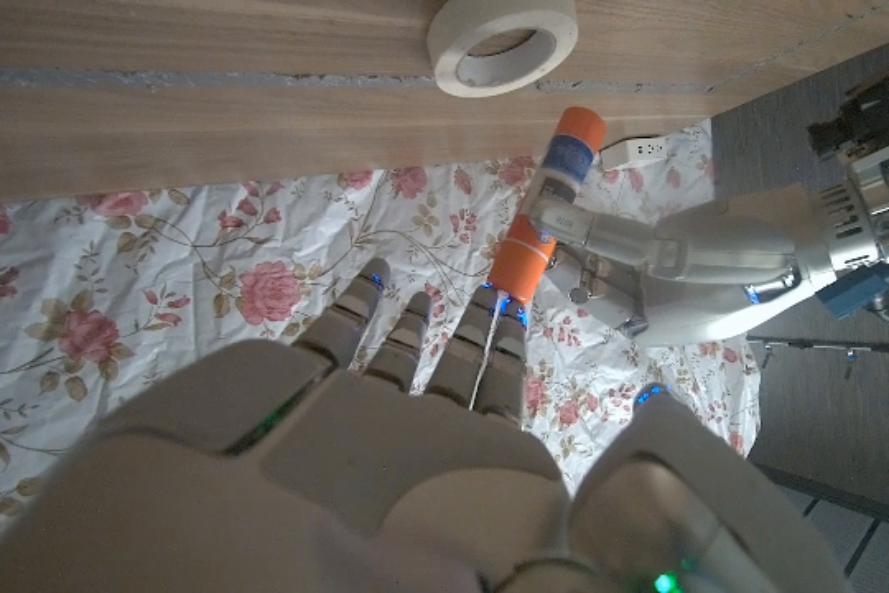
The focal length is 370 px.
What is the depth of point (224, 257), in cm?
49.0
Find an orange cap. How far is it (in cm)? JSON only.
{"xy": [581, 124], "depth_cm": 19.4}
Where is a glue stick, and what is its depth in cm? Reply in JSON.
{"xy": [525, 249], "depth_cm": 19.1}
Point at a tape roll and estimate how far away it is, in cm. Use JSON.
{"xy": [468, 27], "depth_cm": 24.0}
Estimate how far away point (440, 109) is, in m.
0.411
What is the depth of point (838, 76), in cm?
124.5
